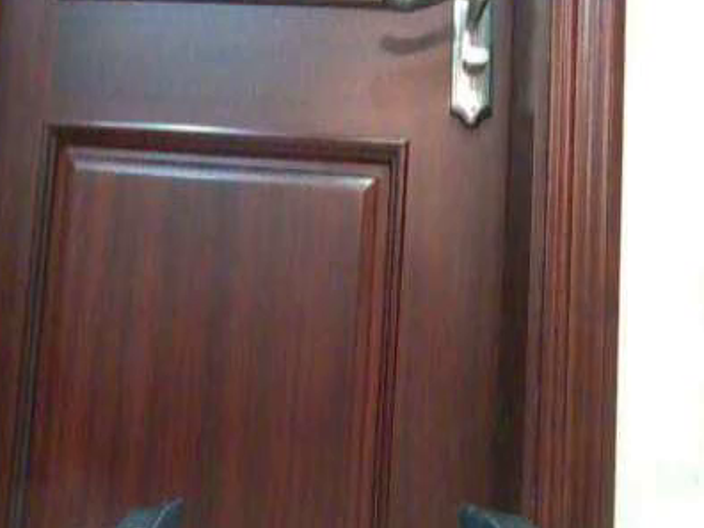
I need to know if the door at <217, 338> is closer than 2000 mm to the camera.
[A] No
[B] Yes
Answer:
B
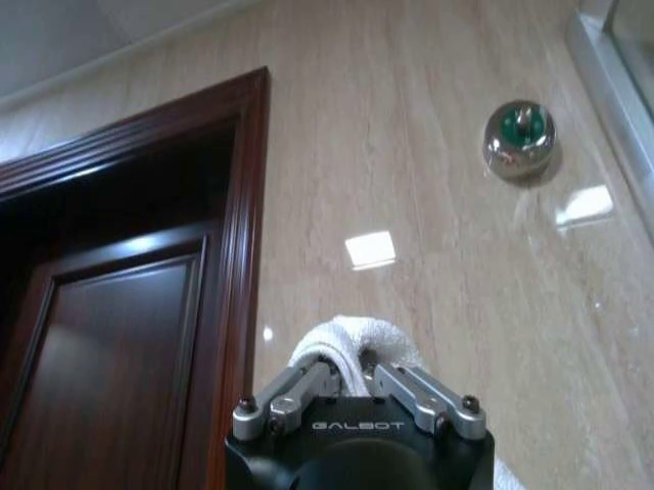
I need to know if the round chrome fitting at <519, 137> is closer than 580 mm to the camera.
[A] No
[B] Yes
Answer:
B
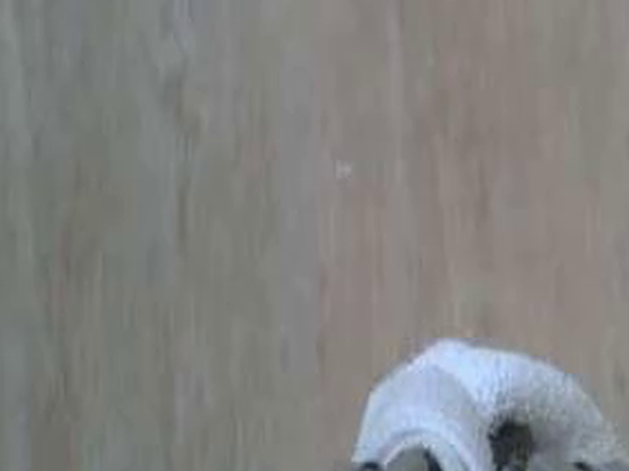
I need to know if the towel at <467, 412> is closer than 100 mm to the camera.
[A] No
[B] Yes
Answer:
A
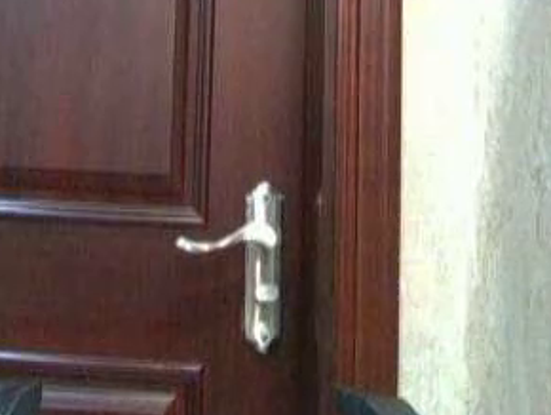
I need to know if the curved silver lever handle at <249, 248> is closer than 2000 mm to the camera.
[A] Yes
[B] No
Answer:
A
